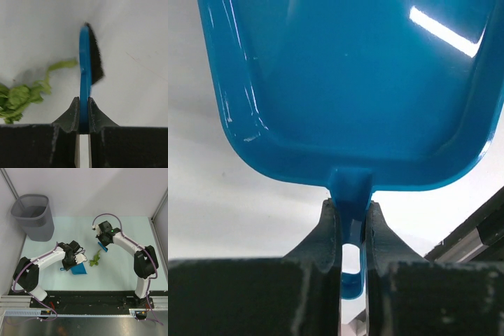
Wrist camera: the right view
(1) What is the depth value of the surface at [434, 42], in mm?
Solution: 122
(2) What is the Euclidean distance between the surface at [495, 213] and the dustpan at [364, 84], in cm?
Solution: 20.6
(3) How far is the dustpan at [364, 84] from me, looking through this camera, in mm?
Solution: 130
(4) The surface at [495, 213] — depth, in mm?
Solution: 253
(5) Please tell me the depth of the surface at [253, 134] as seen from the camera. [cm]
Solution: 13.6
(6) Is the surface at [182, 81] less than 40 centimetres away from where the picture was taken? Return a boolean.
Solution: True
